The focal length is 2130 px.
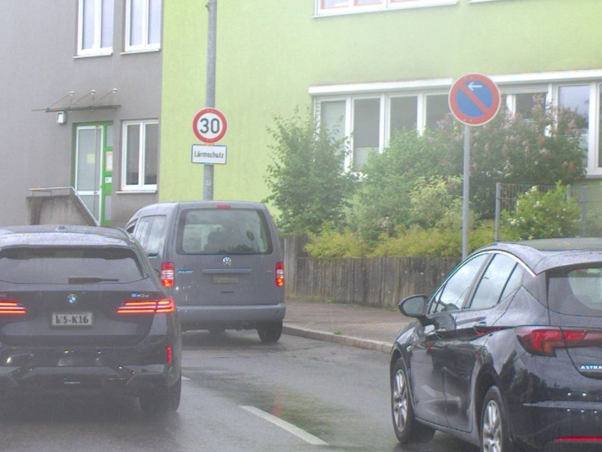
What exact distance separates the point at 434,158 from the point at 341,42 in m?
5.16

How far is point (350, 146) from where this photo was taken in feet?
129

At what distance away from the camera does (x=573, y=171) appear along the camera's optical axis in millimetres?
34948

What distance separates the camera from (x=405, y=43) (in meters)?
40.3

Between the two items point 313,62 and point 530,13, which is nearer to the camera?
point 530,13

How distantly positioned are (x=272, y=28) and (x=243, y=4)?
104 centimetres

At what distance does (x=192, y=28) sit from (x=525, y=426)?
33248 mm

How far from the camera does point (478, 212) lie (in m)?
33.8

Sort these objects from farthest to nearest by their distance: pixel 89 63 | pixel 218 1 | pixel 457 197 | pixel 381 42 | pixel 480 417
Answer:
pixel 89 63 → pixel 218 1 → pixel 381 42 → pixel 457 197 → pixel 480 417

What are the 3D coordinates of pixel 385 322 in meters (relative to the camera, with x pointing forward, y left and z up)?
(29.33, -1.16, -1.31)

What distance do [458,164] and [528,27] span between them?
2.94 metres

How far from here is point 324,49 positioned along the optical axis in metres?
41.8

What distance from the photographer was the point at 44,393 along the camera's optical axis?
1578 centimetres

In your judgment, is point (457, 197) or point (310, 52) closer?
point (457, 197)

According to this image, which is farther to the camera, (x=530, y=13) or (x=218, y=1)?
(x=218, y=1)

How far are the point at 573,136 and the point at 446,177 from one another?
290 centimetres

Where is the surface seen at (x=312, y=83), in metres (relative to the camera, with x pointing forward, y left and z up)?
(41.99, -0.23, 2.78)

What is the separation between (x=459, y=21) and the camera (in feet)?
129

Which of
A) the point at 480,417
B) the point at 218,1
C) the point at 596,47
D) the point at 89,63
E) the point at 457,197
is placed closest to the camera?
the point at 480,417

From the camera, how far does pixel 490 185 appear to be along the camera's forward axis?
35713mm

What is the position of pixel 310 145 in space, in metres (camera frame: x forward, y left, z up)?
(38.92, -0.17, 1.45)

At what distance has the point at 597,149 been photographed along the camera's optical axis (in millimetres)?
35200

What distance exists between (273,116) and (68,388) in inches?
1073
